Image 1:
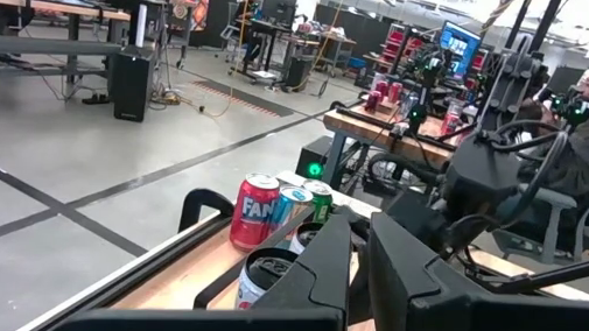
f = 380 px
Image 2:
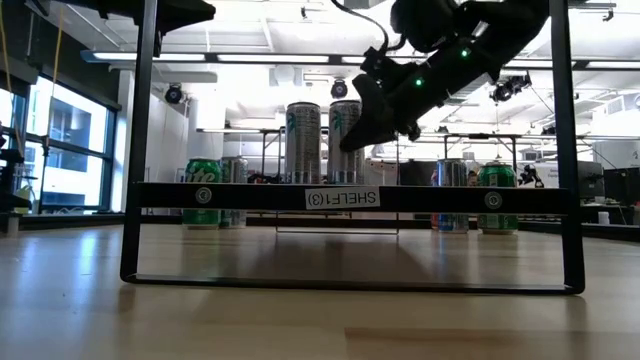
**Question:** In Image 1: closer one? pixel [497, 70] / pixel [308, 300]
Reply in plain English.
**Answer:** When pixel [497, 70] and pixel [308, 300] are compared by distance to the camera, the closer is pixel [308, 300].

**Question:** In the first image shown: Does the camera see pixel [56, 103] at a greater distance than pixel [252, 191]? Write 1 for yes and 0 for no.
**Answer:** 1

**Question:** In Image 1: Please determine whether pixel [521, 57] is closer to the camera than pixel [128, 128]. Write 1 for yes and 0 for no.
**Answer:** 1

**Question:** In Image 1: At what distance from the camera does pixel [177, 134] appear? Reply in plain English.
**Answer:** The estimated depth of pixel [177, 134] from the camera is 3600 mm.

